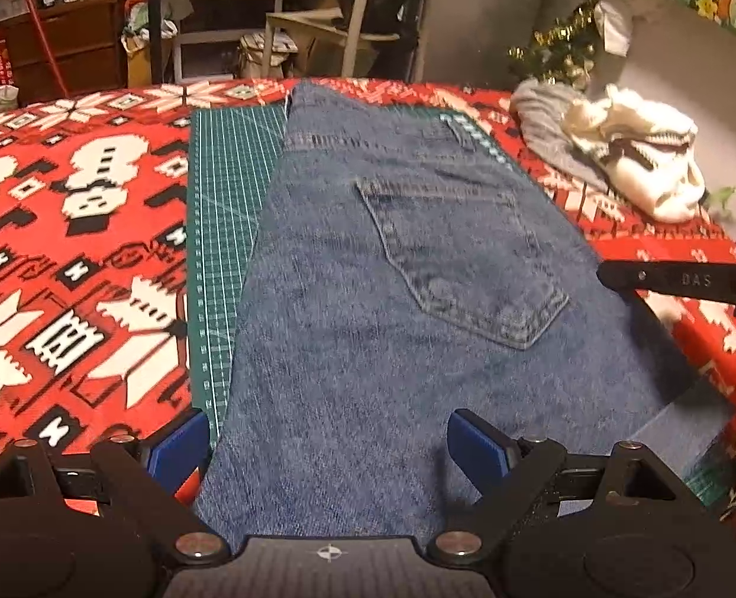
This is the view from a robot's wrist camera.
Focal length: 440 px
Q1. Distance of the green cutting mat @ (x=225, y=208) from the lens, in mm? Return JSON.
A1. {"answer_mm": 277}

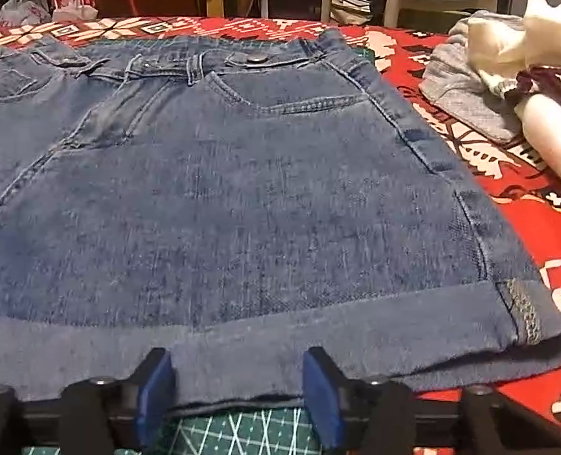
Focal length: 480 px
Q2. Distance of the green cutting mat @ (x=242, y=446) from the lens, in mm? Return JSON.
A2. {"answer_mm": 151}

